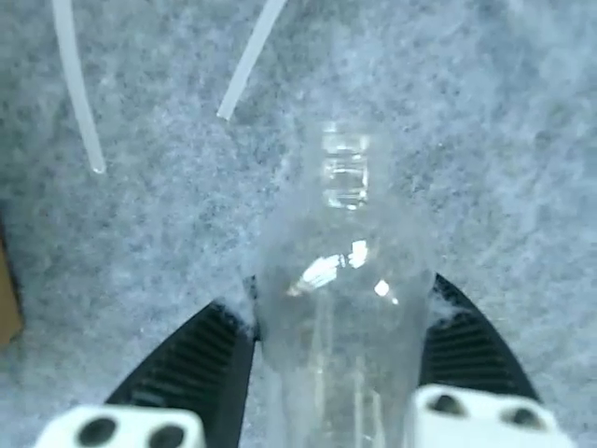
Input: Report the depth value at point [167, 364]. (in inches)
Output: It's about 3.6 in away.
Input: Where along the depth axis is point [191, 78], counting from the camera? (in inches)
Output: The depth is 3.9 in.
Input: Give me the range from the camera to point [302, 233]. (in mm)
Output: Maybe 105 mm.
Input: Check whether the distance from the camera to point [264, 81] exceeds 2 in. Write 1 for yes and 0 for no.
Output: 1
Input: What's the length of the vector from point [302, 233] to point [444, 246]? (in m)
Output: Estimated: 0.040 m.
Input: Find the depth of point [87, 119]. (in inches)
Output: Depth: 4.1 in.
